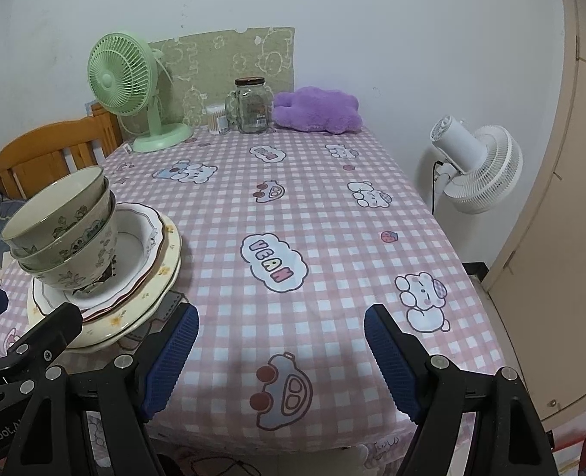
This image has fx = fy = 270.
| the spot at (357, 85) depth estimate | 65 cm. |
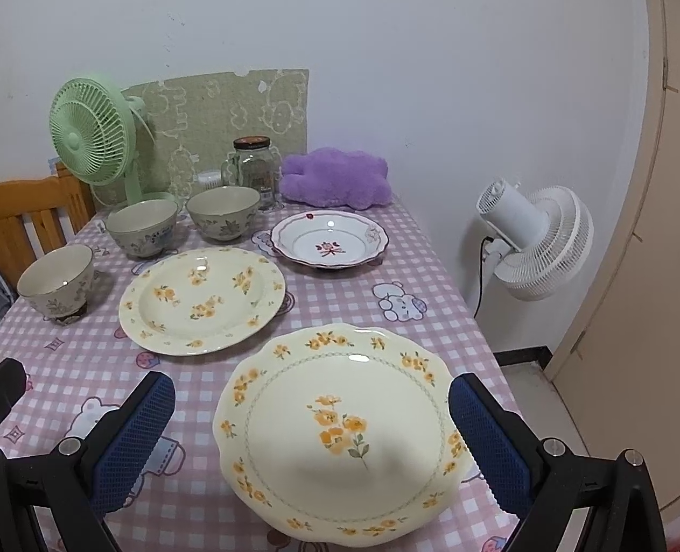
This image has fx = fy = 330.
| the spot at (553, 407) depth estimate | 108 cm. |
